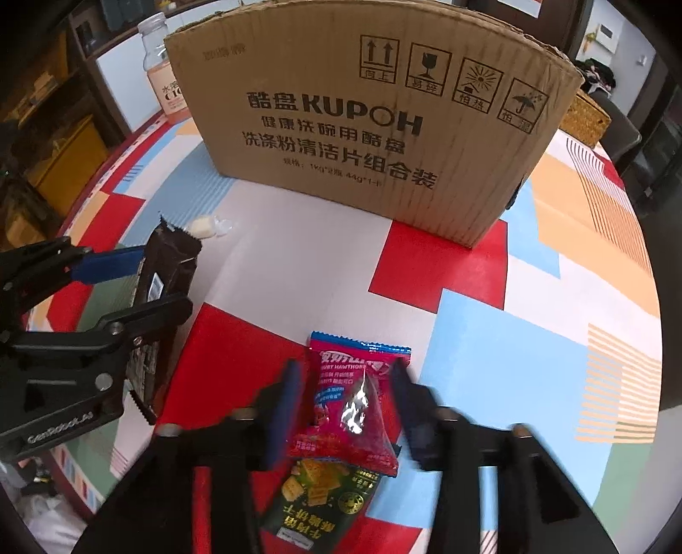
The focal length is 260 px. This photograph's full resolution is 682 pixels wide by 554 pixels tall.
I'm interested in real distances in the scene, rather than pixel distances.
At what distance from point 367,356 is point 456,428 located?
0.072 metres

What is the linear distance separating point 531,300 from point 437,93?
6.43 inches

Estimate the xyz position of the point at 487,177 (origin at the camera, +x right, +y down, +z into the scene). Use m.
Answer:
(0.076, -0.063, 0.116)

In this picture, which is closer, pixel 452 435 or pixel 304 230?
pixel 452 435

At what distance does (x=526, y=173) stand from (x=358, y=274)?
124 mm

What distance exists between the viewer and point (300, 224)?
0.193 metres

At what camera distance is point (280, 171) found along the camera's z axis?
18.3 cm

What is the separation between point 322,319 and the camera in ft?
0.543

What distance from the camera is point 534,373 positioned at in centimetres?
14.8

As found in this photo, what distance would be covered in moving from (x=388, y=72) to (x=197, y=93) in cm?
13.3

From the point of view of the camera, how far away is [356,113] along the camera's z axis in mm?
114

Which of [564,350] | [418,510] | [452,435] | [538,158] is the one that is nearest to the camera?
[452,435]

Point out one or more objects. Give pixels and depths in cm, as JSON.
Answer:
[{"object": "red hawthorn packet", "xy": [353, 409], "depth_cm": 11.3}, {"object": "counter", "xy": [489, 333], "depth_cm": 16.0}, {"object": "green cracker packet", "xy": [320, 499], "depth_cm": 11.4}]

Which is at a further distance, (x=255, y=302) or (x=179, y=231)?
(x=255, y=302)

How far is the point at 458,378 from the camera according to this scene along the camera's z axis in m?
0.150

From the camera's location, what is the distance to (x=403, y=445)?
0.135 metres

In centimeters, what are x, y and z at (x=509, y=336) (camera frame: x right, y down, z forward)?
(11.7, 3.0, 15.9)

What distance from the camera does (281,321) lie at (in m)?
0.165
